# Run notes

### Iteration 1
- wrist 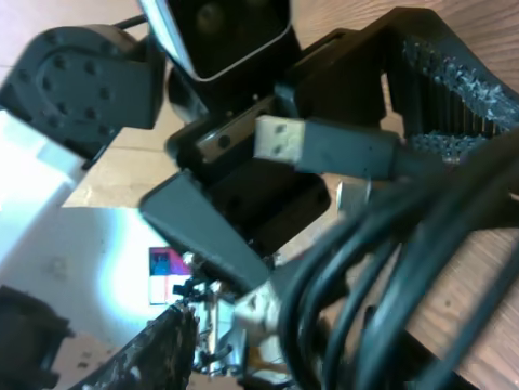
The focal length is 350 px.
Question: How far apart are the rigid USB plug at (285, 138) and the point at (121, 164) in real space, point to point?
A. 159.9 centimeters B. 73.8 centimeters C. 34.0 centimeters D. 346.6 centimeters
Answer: B

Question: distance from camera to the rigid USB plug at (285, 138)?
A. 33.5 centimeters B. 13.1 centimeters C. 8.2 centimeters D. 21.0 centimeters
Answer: B

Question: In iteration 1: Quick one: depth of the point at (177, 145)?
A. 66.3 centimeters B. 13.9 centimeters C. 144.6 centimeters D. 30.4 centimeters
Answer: B


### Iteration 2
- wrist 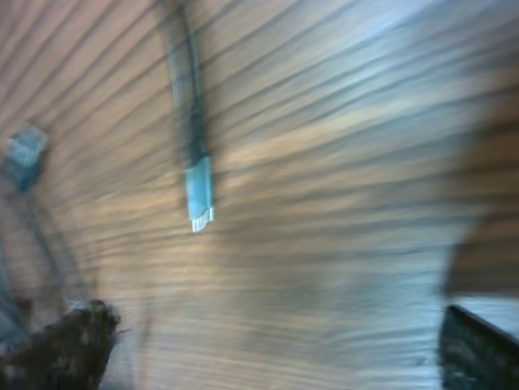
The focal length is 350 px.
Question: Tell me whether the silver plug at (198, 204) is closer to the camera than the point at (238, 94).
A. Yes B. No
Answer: B

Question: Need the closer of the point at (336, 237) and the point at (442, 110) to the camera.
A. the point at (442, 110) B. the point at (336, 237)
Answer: A

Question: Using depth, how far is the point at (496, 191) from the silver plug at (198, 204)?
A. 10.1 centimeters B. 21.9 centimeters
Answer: A

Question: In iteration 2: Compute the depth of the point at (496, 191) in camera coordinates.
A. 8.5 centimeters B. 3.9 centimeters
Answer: A

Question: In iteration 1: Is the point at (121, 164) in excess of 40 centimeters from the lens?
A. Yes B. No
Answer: A

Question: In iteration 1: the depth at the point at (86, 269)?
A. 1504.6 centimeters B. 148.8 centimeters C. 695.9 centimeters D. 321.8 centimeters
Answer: D

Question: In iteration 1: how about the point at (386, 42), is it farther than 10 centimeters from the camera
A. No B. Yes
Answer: B

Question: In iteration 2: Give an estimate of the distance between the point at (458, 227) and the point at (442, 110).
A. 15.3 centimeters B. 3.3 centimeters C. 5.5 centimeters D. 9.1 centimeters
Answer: B

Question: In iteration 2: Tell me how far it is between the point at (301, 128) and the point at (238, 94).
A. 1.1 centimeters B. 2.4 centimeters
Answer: B

